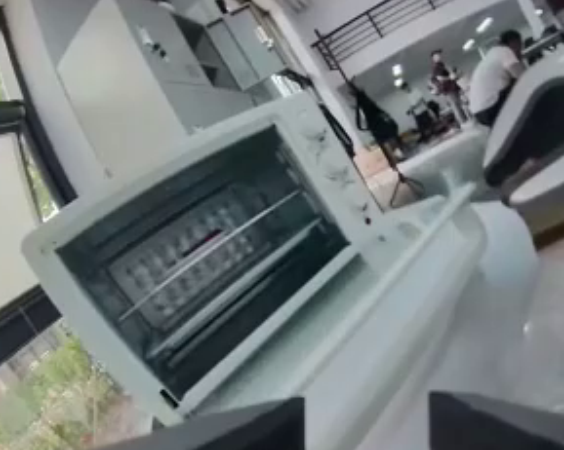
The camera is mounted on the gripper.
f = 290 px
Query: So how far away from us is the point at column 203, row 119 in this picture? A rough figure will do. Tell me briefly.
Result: That's 1004 mm.
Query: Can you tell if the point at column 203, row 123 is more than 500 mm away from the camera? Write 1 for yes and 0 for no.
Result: 1
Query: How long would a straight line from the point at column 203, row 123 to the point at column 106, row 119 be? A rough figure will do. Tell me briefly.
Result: Roughly 369 mm in a straight line.
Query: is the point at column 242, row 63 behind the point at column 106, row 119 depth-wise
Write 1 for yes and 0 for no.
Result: 1
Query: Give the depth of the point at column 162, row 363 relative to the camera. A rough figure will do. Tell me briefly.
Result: I'd say 324 mm.
